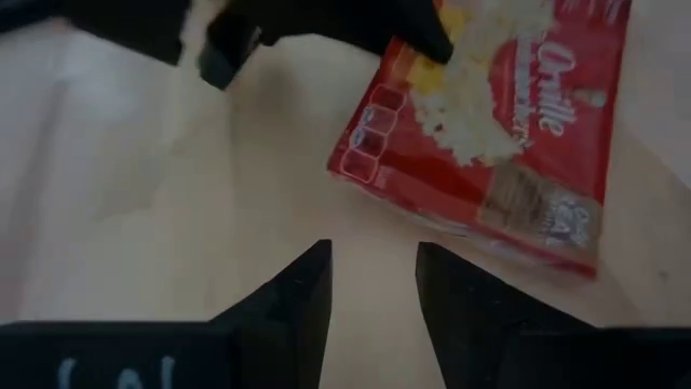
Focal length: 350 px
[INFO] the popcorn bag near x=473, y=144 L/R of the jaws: right
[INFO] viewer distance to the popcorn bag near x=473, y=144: 5.4 inches
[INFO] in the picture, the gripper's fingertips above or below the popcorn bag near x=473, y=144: below
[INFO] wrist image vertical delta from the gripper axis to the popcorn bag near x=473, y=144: up: 1.1 inches
